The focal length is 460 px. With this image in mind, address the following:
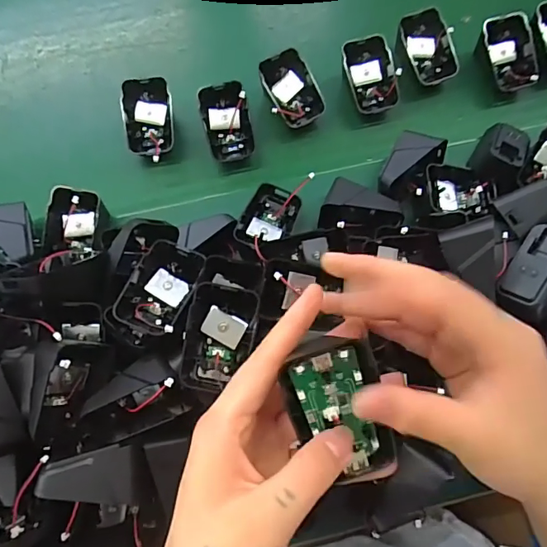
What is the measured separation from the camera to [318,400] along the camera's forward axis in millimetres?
219

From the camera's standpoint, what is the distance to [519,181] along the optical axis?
16.00 inches

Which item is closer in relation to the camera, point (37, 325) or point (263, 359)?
point (263, 359)

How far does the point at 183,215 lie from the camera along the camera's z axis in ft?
1.442

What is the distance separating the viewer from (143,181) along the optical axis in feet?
1.471

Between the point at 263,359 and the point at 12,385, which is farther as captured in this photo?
the point at 12,385

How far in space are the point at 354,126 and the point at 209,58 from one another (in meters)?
0.168

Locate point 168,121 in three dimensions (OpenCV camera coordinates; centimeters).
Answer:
(-9.9, -14.2, 43.3)

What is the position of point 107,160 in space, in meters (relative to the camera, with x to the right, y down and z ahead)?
(-0.164, -0.111, 0.454)

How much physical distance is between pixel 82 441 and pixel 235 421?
16.2cm

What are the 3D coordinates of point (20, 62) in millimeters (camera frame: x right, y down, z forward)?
(-264, -220, 481)

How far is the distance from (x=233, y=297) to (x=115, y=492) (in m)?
0.149

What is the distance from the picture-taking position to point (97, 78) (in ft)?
1.553

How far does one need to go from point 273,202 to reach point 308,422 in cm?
23.2

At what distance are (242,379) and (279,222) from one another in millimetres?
213

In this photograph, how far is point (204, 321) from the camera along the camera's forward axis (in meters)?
0.314

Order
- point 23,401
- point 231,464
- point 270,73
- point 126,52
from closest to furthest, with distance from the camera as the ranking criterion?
point 231,464 < point 23,401 < point 270,73 < point 126,52

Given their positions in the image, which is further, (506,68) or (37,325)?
(506,68)

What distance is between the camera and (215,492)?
20.4 centimetres

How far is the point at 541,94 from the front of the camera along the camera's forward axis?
480 millimetres

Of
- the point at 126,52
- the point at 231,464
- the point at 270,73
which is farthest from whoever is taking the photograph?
the point at 126,52

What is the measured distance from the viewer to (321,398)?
0.719 feet

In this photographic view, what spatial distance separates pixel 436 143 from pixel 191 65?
0.261 metres
